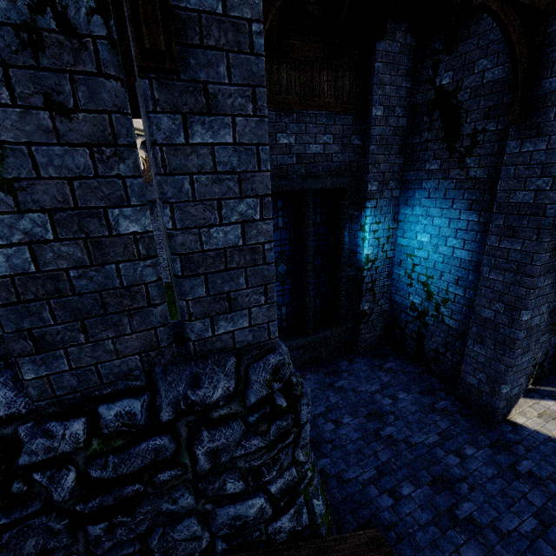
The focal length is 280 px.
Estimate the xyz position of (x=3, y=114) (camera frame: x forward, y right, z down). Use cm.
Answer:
(149, -147, -88)

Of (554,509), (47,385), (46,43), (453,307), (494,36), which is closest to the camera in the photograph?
(46,43)

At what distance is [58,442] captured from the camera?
76.3 inches

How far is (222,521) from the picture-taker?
252cm

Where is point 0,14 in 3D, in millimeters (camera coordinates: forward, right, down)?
(1390, -1387, -1318)

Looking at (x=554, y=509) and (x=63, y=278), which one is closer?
(x=63, y=278)

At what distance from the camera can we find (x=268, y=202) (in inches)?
88.1

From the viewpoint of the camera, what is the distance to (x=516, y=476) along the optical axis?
4453 mm

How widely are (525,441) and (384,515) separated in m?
3.13

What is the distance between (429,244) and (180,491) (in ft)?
20.9

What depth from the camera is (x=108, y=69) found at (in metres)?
1.61

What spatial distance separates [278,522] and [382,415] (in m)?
3.69

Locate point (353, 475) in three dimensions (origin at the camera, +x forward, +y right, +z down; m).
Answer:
(4.57, 1.24, 3.25)

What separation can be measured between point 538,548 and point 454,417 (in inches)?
83.2

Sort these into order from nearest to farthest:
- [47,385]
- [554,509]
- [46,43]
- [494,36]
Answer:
[46,43], [47,385], [554,509], [494,36]

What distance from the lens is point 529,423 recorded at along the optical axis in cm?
538

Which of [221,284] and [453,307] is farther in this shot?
[453,307]

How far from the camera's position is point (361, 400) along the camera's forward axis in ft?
20.1

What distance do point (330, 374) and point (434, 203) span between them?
15.2 ft

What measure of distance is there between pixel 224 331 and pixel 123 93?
1.81m

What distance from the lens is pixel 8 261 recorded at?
1676 millimetres

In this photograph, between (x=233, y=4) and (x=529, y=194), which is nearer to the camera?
(x=233, y=4)

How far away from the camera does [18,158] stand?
61.7 inches
